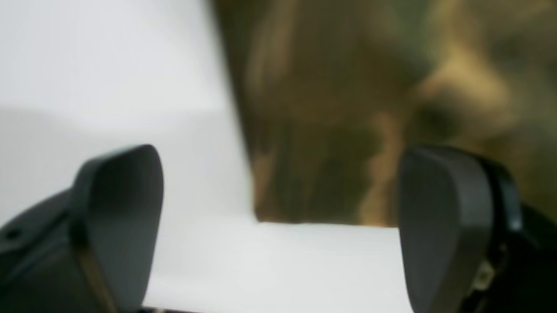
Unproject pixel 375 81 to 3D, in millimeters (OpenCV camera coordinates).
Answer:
(33, -25, 138)

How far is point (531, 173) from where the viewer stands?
13.3 cm

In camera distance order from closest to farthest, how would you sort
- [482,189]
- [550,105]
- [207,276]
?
[482,189] < [550,105] < [207,276]

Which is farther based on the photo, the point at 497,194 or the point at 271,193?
the point at 271,193

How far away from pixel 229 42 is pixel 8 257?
10.4cm

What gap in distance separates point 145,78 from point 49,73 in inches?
1.72

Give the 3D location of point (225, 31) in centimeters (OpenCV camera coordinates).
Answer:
(-1.8, -4.3, 14.7)

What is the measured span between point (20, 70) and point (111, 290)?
134mm

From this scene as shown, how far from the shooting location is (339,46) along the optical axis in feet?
0.452

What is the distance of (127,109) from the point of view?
0.166 meters

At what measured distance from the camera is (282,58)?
0.144 m

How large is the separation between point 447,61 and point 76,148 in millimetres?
150

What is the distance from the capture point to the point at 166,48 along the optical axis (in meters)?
0.154

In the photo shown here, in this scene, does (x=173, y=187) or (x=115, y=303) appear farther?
(x=173, y=187)

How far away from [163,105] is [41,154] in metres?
0.067

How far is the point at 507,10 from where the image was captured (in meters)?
0.124

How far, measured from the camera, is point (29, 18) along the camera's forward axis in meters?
0.166

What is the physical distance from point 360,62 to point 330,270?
0.082 m

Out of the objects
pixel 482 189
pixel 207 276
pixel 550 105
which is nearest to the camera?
pixel 482 189

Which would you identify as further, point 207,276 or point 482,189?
point 207,276

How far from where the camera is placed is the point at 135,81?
0.529 feet

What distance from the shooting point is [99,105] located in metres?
0.169

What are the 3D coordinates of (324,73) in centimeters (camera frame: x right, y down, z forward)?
(1.6, -2.8, 14.2)
